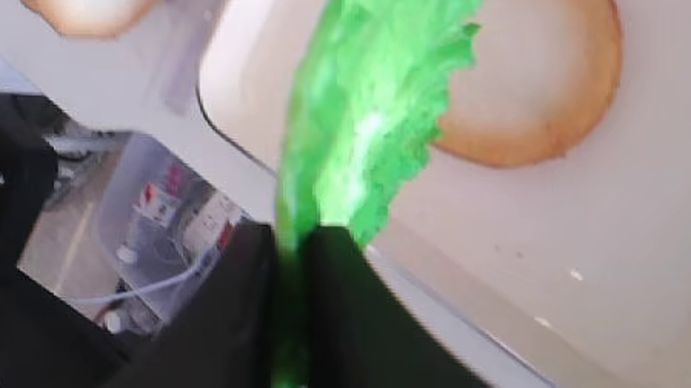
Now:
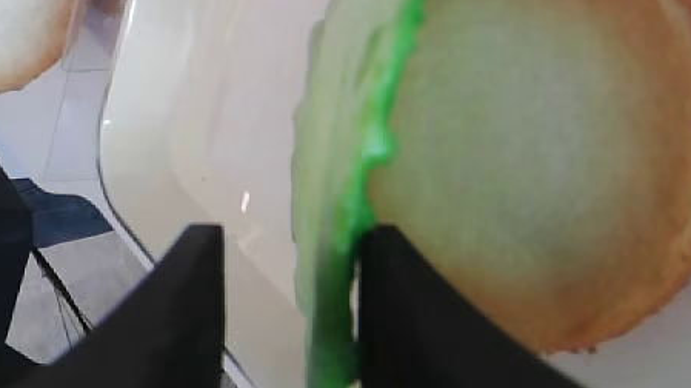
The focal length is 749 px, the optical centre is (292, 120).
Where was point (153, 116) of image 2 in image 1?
[236, 59]
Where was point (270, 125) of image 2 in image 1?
hidden
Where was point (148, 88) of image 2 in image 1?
[236, 38]
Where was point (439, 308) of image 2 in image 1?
on the gripper
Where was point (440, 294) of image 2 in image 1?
on the gripper
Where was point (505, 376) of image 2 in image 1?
on the gripper
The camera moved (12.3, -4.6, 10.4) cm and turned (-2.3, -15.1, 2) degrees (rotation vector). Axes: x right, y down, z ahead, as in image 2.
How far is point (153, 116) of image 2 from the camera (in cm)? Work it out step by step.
In image 1: (236, 59)
Lens distortion: small
Corrected for the turn = (236, 59) rotated by (2.3, 15.1, -2) degrees = (433, 26)
Parallax in x = 433 - 153 = 280 px
Pixels from centre = 433 - 292 = 141 px
Depth = (focal length * move right - pixels from centre * move ahead) / parallax = (749 * 12.3 - 141 * 10.4) / 280 = (9212.7 - 1466.4) / 280 = 7746.3 / 280 = 27.7 cm
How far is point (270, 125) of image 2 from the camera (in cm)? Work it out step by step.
In image 1: hidden, so can't triangulate
Depth ~ 24.4 cm
